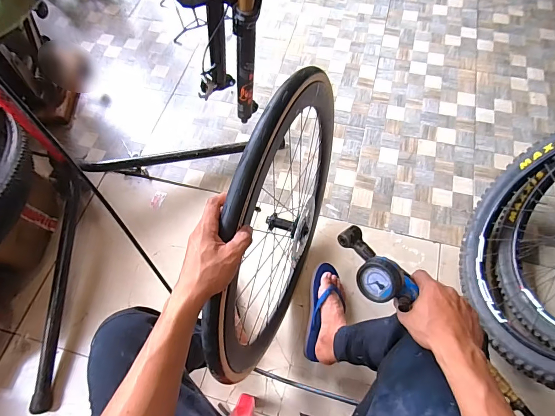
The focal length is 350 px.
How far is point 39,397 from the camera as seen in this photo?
0.925 metres

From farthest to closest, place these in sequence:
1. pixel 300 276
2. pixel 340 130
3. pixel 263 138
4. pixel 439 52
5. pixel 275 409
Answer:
pixel 439 52 > pixel 340 130 > pixel 300 276 > pixel 275 409 > pixel 263 138

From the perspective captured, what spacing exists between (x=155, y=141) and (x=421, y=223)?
0.995 m

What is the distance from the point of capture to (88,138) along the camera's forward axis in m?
1.324

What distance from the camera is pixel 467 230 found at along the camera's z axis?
42.50 inches

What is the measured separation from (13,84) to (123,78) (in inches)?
15.03

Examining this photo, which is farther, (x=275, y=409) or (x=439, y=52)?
(x=439, y=52)

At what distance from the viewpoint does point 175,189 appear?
4.042 ft

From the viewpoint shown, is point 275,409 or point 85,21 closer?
point 275,409

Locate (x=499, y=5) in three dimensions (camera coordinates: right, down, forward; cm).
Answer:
(102.8, -93.8, 156.8)

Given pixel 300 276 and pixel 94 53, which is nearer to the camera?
pixel 300 276

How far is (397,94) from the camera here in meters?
1.362

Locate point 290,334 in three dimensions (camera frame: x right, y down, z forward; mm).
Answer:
(37, 363, 993)

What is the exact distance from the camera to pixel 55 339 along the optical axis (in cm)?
97.9

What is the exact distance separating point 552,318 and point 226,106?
1231 mm

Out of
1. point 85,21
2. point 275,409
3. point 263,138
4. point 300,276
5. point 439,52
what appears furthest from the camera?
point 85,21

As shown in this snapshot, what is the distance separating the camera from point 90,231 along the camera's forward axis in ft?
3.823

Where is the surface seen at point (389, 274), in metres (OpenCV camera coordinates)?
(0.160, 0.096, 0.492)

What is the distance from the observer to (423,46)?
1471 millimetres

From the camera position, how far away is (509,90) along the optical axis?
53.01 inches

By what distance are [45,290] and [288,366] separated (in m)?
0.786

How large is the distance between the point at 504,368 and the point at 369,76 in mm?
1114

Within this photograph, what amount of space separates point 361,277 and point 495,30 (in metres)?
1.546
